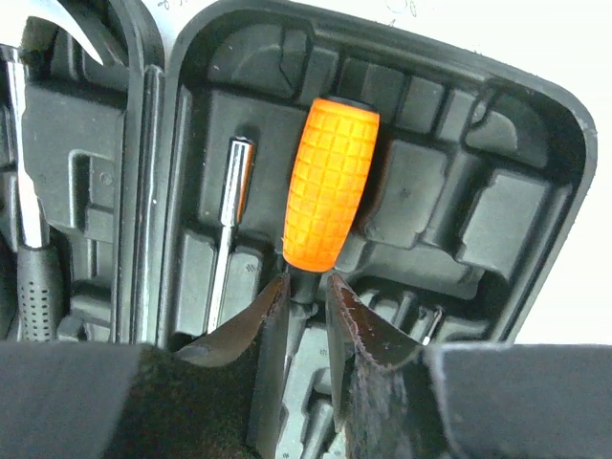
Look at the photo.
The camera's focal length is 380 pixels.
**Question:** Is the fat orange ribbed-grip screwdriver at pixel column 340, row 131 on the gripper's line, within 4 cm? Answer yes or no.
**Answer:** No.

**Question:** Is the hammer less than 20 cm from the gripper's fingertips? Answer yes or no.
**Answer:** Yes.

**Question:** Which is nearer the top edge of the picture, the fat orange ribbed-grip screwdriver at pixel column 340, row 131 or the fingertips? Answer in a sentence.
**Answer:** The fat orange ribbed-grip screwdriver at pixel column 340, row 131 is nearer the top of the picture than the fingertips.

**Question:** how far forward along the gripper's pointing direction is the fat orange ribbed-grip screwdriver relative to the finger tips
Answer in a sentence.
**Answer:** The remaining forward travel before the fingers are even with the fat orange ribbed-grip screwdriver is 2.4 cm.

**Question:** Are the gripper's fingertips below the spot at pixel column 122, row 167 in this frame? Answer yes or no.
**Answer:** Yes.

